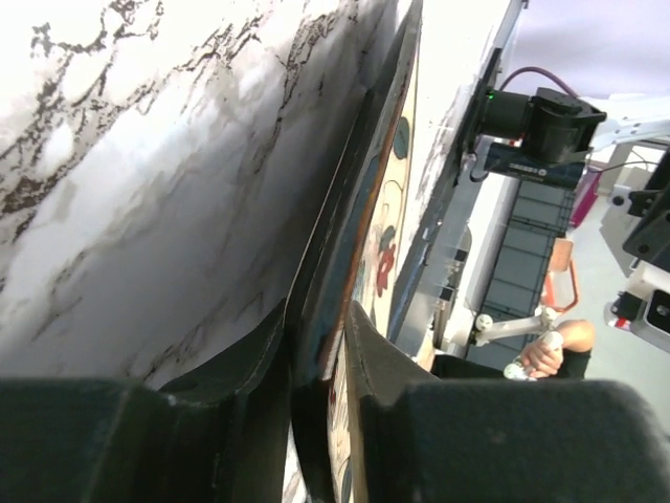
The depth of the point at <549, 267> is 250.9 centimetres.
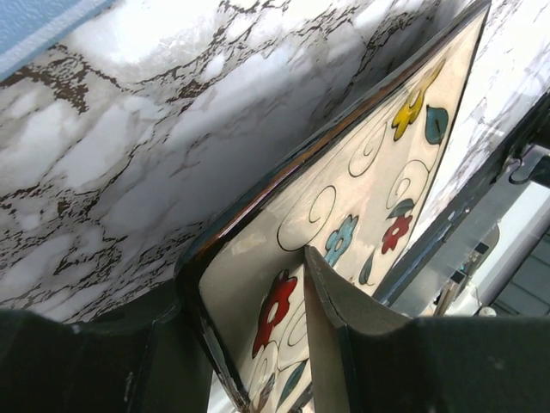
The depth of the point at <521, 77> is 34.6 centimetres.
